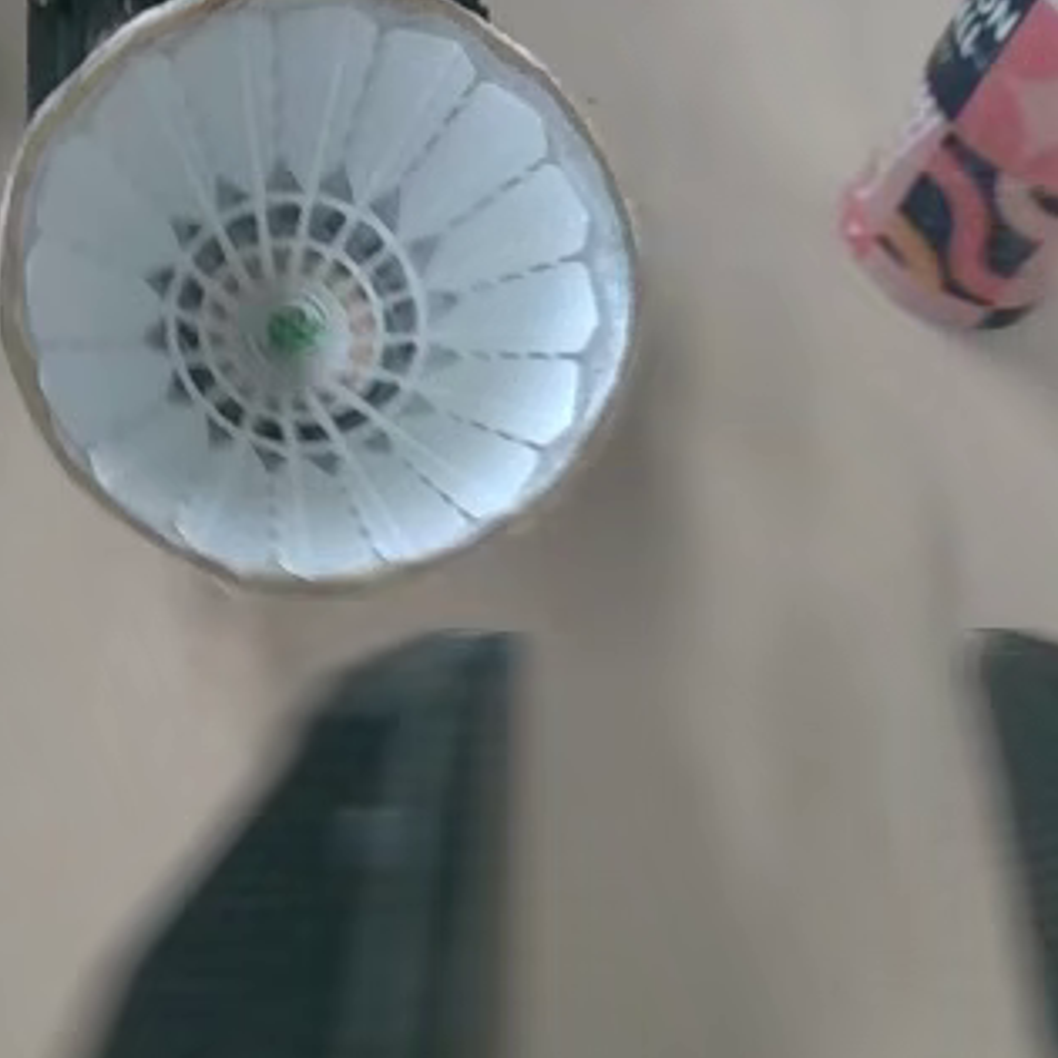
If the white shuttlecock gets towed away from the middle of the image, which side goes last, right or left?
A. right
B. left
A. right
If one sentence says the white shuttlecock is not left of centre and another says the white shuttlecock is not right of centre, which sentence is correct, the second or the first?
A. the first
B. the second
B. the second
